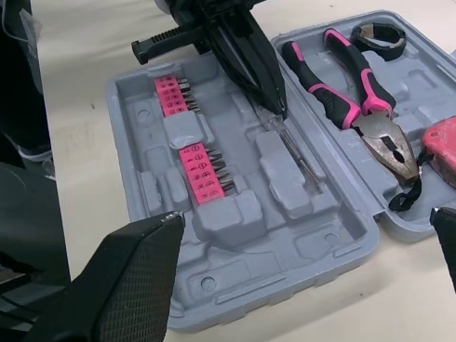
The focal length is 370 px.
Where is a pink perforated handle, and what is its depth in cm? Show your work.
Position in the image: (203, 180)
Opposite edges: (188, 178), (212, 168)
Apparent size = √((212 - 188)² + (178 - 168)²) = 26 px
True size ≈ 1.6 cm
Distance = focal length · true size / apparent size = 370 · 1.6 / 26 = 22.8 cm
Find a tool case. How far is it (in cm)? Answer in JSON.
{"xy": [269, 241], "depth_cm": 20.4}
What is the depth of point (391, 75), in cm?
28.3
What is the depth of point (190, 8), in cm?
24.5
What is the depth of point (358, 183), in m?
0.219
